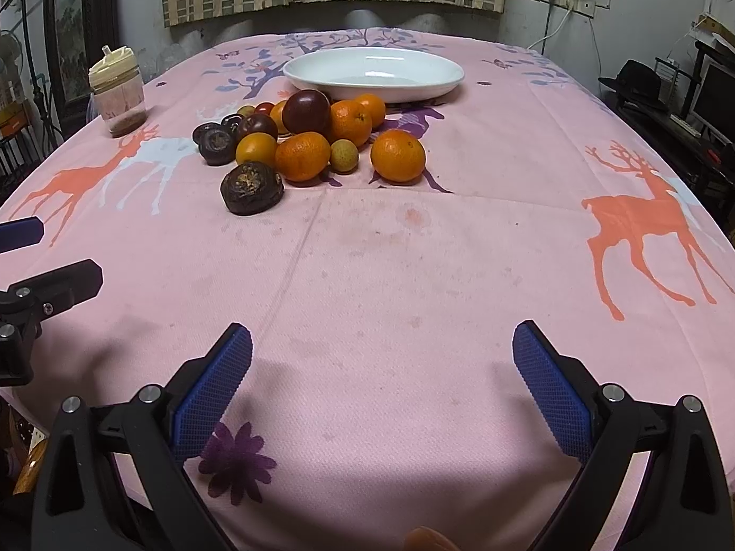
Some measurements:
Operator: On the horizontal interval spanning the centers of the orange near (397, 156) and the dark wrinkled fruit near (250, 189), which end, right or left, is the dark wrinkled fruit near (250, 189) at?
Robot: left
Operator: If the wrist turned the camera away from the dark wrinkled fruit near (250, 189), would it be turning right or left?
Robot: right
